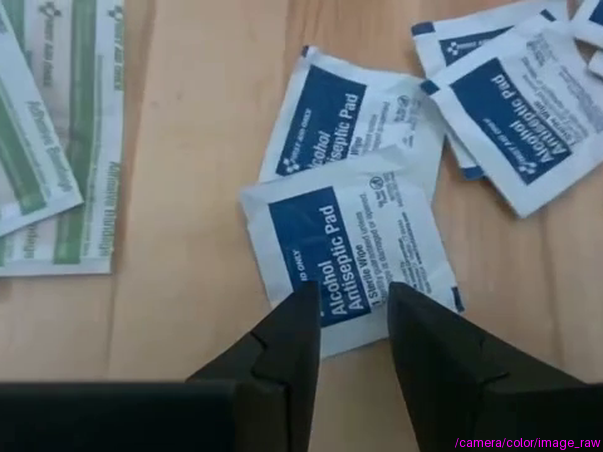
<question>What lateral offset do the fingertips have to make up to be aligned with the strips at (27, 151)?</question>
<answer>9.5 centimetres to the left</answer>
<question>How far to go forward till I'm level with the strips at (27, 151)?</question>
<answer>2.2 centimetres</answer>
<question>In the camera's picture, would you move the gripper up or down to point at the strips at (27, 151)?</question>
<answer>up</answer>
